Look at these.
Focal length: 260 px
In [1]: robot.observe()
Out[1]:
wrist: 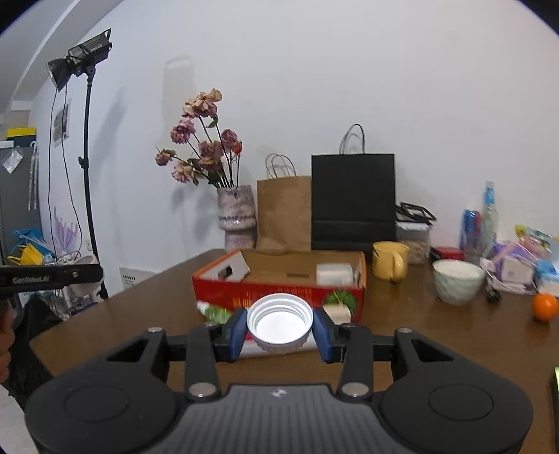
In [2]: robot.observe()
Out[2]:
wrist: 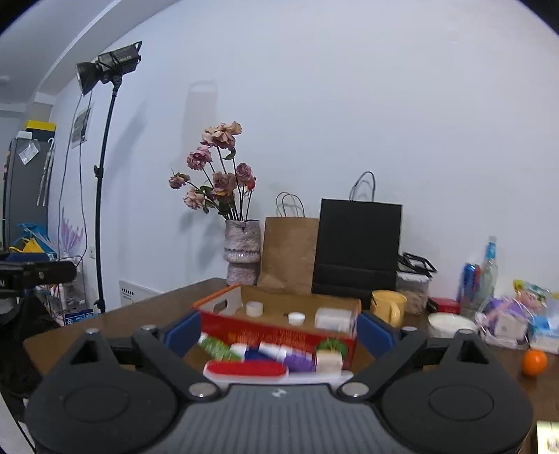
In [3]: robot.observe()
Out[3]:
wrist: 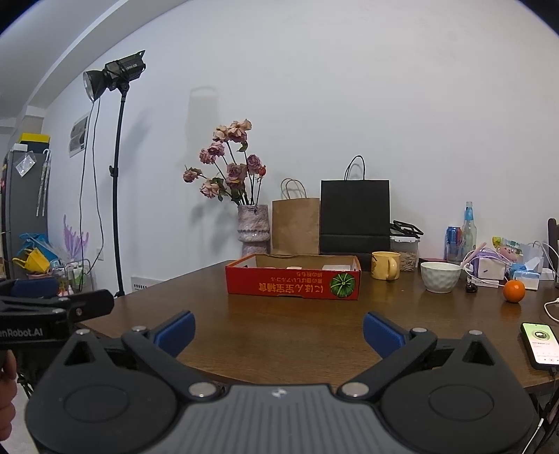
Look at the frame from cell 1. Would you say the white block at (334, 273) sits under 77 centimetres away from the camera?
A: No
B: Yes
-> B
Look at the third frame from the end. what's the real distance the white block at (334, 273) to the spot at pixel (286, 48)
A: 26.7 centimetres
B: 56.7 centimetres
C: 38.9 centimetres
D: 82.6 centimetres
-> D
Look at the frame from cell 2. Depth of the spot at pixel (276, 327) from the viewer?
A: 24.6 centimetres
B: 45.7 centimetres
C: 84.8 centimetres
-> B
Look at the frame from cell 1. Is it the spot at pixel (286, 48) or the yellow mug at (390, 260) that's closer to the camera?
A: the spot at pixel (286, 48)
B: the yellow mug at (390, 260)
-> B
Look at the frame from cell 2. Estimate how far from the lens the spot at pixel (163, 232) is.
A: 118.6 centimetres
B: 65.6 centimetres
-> A
